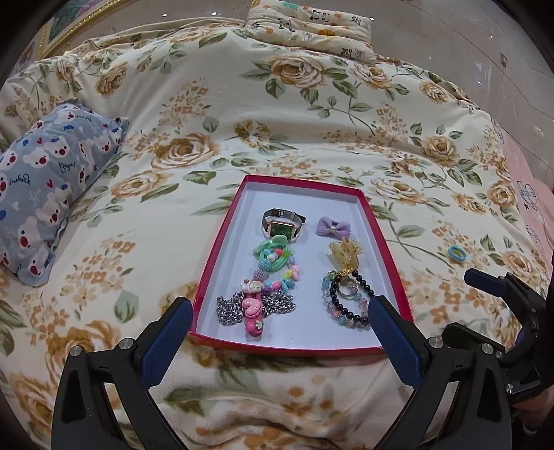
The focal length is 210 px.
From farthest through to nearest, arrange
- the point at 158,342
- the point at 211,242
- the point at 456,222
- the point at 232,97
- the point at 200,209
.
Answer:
the point at 232,97, the point at 456,222, the point at 200,209, the point at 211,242, the point at 158,342

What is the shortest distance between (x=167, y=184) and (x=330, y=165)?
391 millimetres

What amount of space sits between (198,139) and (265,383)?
569mm

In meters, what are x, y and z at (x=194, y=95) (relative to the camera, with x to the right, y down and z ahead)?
(-0.240, -0.396, 0.463)

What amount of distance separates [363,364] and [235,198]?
10.82 inches

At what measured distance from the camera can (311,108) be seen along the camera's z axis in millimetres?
540

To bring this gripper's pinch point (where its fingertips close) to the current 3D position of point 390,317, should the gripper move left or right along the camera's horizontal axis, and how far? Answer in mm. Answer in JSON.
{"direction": "right", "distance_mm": 52}

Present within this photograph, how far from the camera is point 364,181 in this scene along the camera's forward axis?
452 mm

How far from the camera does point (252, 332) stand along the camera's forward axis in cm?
18.0

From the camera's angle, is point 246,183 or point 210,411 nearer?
point 210,411

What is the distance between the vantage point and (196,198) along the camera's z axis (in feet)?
1.255

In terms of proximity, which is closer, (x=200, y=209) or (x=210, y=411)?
(x=210, y=411)

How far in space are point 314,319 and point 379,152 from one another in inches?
23.12

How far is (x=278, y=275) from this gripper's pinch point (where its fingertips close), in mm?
117

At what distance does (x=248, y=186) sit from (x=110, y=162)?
1.542 ft

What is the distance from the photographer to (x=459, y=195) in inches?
18.03

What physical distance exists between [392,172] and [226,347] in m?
0.580

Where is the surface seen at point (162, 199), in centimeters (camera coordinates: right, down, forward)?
(-23.8, -7.7, 37.9)

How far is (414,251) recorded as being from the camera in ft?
0.956

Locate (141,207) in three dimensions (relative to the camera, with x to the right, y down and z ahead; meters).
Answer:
(-0.278, -0.059, 0.357)

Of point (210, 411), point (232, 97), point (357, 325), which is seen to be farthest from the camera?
point (232, 97)

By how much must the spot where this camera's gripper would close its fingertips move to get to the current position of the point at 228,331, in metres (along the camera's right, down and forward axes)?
(-0.050, 0.056, 0.058)

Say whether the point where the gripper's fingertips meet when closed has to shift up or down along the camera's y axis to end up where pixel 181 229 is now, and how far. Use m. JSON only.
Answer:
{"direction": "up", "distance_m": 0.047}

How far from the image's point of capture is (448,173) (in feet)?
1.887

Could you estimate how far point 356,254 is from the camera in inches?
10.10

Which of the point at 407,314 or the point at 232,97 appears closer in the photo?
the point at 407,314

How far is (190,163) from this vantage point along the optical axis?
1.592 ft
